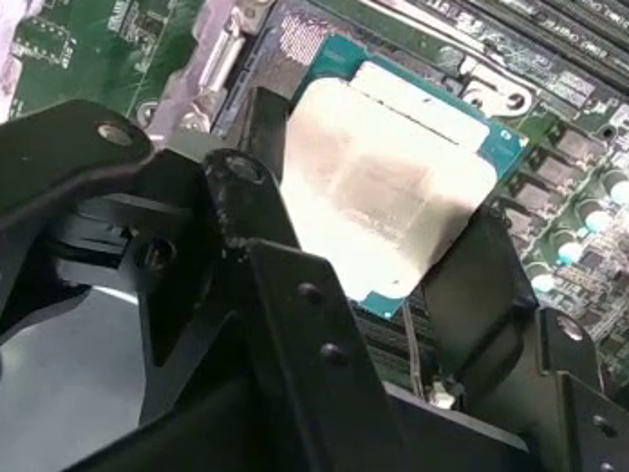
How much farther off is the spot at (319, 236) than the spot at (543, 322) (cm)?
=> 3.2 cm
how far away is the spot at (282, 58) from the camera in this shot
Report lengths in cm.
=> 20.3 cm
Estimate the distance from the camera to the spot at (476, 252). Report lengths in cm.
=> 14.6 cm
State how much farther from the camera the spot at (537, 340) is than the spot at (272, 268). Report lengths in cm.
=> 2.7 cm
